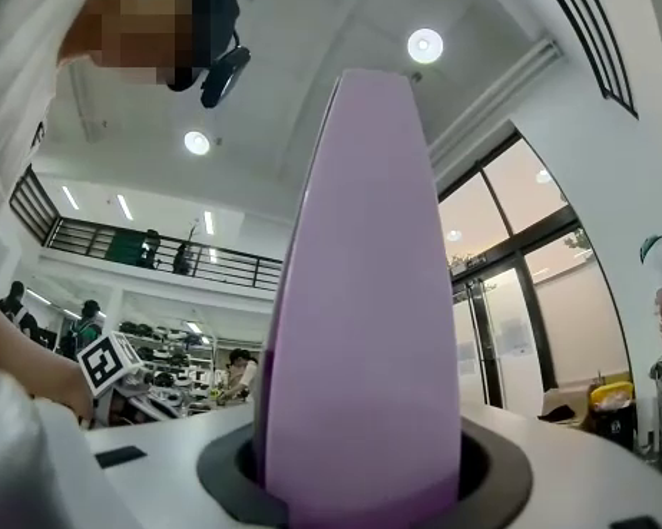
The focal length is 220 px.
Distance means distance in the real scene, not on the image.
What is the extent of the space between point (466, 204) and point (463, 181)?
51.1 cm

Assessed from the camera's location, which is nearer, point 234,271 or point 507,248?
point 507,248

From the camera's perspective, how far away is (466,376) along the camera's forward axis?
2.599 meters

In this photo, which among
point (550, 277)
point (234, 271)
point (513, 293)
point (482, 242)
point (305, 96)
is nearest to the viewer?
point (550, 277)

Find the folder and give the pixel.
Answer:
(363, 286)

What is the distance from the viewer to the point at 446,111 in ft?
11.758

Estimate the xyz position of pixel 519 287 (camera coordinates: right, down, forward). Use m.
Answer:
(2.485, 0.263, 2.208)

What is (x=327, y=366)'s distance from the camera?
63mm

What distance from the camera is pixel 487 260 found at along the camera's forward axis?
271.8 centimetres

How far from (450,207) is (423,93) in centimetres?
232.2

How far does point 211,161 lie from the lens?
206.83 inches

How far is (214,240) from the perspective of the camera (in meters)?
6.971

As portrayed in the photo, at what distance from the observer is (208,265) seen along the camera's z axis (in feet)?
15.243

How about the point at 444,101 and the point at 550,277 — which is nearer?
the point at 550,277

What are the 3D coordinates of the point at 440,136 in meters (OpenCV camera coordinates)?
(1.844, -2.305, 3.241)

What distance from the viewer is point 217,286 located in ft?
13.276

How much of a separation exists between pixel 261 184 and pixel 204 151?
2.037m

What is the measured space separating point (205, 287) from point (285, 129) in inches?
148.70
